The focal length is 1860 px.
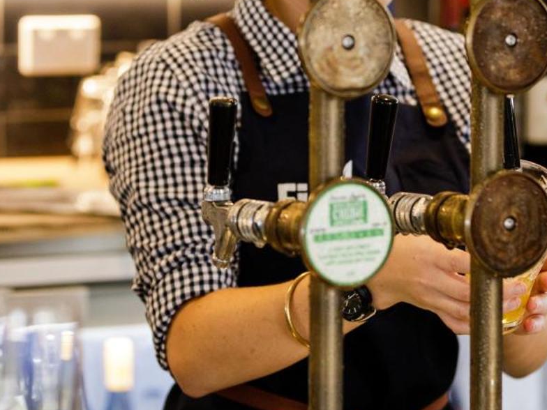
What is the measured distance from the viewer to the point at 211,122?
129 cm

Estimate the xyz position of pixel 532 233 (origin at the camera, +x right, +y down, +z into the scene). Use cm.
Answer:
(17, 2, 125)

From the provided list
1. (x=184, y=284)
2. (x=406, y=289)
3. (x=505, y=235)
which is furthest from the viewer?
(x=184, y=284)

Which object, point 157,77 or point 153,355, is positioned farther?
point 153,355

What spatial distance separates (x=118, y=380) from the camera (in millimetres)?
3281

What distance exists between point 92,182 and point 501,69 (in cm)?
241

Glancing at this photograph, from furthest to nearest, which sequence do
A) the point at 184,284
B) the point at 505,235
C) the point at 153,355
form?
the point at 153,355 → the point at 184,284 → the point at 505,235

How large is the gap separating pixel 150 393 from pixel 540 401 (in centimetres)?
81

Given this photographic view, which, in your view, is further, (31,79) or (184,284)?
(31,79)

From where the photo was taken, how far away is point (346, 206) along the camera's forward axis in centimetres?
119

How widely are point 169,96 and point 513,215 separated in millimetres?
731

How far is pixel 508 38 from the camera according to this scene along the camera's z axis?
1.23 m

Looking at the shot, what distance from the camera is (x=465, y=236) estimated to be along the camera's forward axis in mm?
1229

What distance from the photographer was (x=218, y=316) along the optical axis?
176cm

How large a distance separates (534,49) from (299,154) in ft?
2.55

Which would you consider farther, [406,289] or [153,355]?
[153,355]

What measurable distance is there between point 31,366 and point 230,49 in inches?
40.3

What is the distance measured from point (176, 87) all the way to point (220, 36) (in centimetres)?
12

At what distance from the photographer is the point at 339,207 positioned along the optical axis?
1190 millimetres

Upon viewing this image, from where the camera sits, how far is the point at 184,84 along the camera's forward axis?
6.31ft

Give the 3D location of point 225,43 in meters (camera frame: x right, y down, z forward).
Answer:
(-0.05, -0.17, 2.01)

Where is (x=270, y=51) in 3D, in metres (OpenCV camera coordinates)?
(0.00, -0.17, 2.02)

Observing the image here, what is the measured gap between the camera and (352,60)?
47.3 inches
